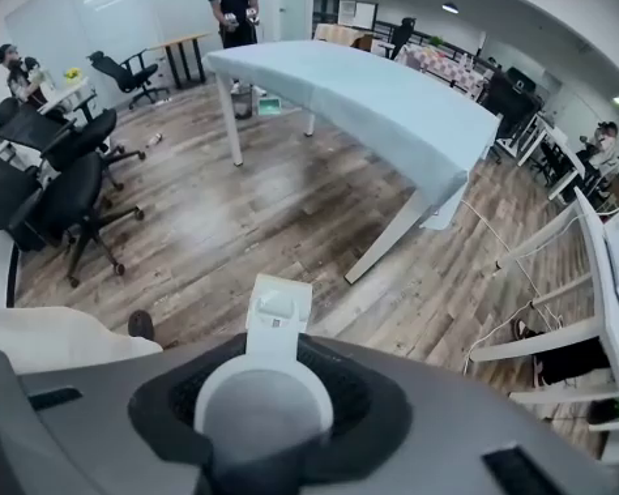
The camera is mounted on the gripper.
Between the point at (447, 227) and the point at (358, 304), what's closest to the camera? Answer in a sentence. Of the point at (358, 304) and the point at (447, 227), the one nearer the lens is the point at (358, 304).
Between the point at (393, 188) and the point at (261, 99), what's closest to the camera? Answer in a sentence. Of the point at (261, 99) and the point at (393, 188), the one nearer the lens is the point at (393, 188).
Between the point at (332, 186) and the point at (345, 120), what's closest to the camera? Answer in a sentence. Of the point at (345, 120) and the point at (332, 186), the one nearer the lens is the point at (345, 120).
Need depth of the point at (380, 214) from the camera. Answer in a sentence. In camera coordinates, the point at (380, 214) has a depth of 1.23 m.
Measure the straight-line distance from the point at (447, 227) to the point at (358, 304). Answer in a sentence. The point at (447, 227) and the point at (358, 304) sit about 0.88 m from each other.
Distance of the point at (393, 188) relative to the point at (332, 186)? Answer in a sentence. The distance separating the point at (332, 186) and the point at (393, 188) is roughly 0.46 m.
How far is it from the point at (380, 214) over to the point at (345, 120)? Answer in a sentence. A string stretched from the point at (380, 214) to the point at (345, 120) would measure 0.86 m.
